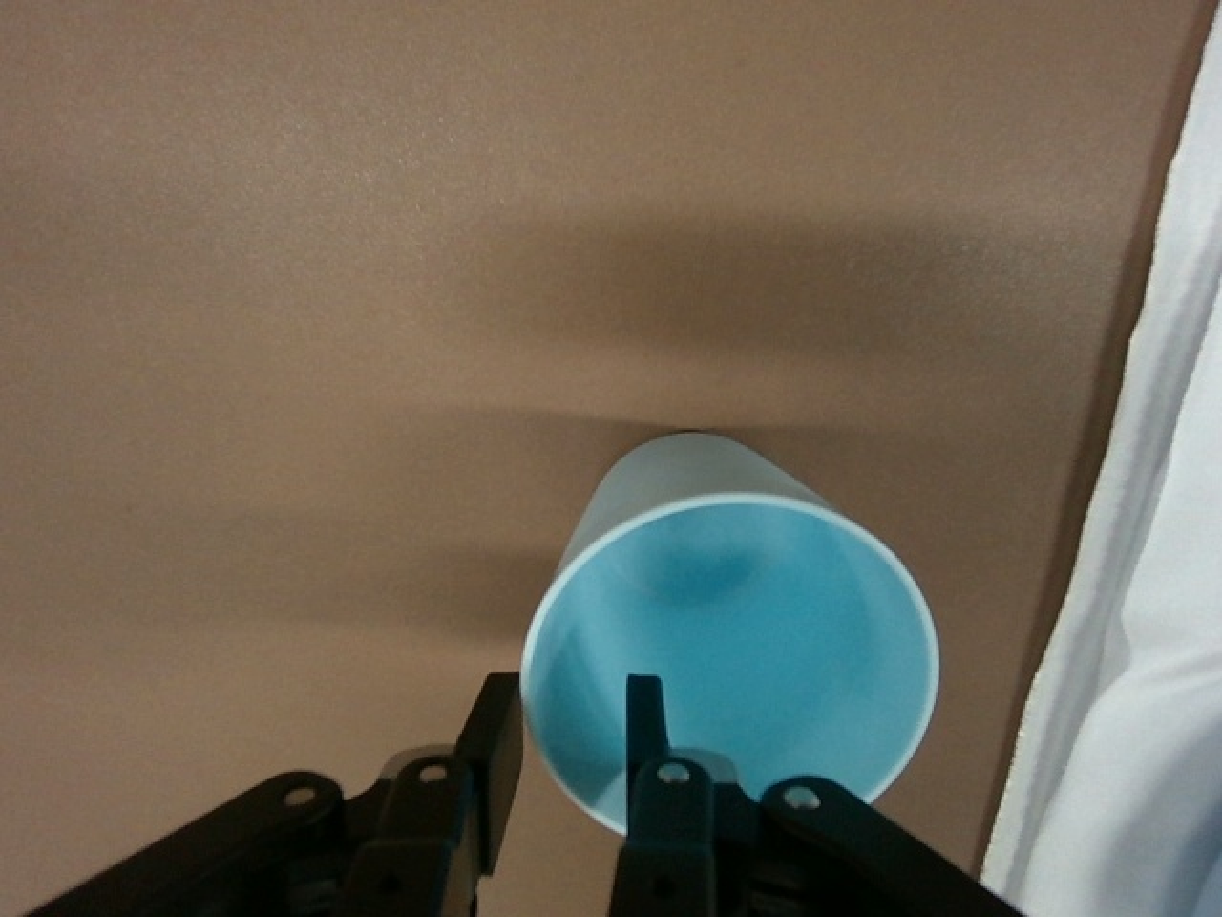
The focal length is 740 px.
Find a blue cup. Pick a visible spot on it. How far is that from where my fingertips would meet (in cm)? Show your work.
Where the fingertips would meet: pixel (570, 746), depth ≈ 16.4 cm
Blue cup: pixel (711, 574), depth ≈ 21.6 cm
Forward = object depth − fingertip depth = 21.6 − 16.4 = 5.2 cm
Right of the fingertips ≈ 3.8 cm
Down from the fingertips ≈ -3.1 cm
Straight-line distance = √(forward² + right² + down²) = √(5.2² + 3.8² + (-3.1)²) = 7.1 cm
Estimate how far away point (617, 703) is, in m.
0.171
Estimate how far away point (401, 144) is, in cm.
18.4
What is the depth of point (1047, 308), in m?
0.197
